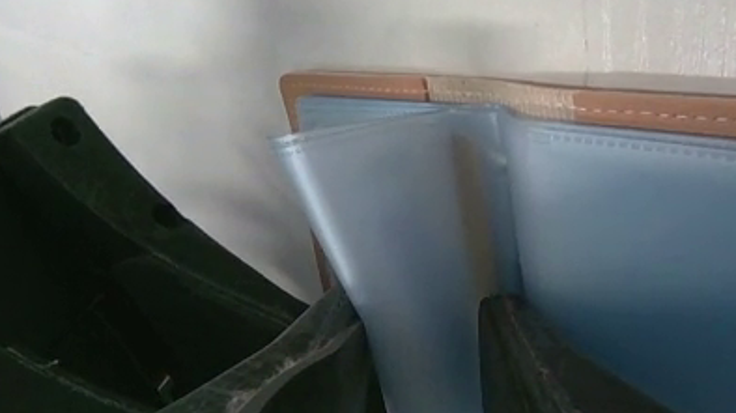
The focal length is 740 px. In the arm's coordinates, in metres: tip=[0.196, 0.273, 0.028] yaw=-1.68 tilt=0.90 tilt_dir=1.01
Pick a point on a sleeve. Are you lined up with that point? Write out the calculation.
Sleeve: pixel (396, 219)
Spot straight below the gripper: (489, 272)
Offset right in the image ≈ 0.003 m
Offset up in the image ≈ 0.026 m
Image right, in the arm's axes = (cos(yaw), sin(yaw)) = (cos(-1.68), sin(-1.68)) = (-0.109, -0.994)
Image up, in the arm's axes = (-sin(yaw), cos(yaw)) = (0.994, -0.109)
Move = offset right · image right + offset up · image up = 0.003 · (-0.109, -0.994) + 0.026 · (0.994, -0.109) = (0.026, -0.006) m
Target = tip + move = (0.196, 0.273) + (0.026, -0.006) = (0.222, 0.267) m
Length of the move = √(0.026² + (-0.006)²) = 0.027 m
Lined up (within 0.02 m)? 0.027 ≥ 0.02, so no
